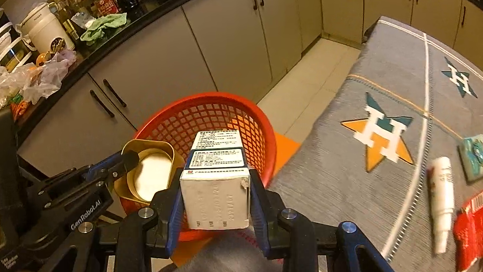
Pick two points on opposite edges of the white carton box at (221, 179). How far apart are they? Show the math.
Actual span: about 3.4 cm
Edges: (180, 181), (249, 179)
Apparent span = sqrt((249 - 180)^2 + (181 - 179)^2) = 69 px
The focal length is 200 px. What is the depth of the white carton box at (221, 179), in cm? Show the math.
Distance = focal length * actual span / apparent span = 200 * 3.4 / 69 = 9.9 cm
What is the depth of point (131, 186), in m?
0.184
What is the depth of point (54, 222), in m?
0.088
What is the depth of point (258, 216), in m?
0.082
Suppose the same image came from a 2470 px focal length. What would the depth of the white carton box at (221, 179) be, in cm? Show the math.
Distance = focal length * actual span / apparent span = 2470 * 3.4 / 69 = 121.7 cm
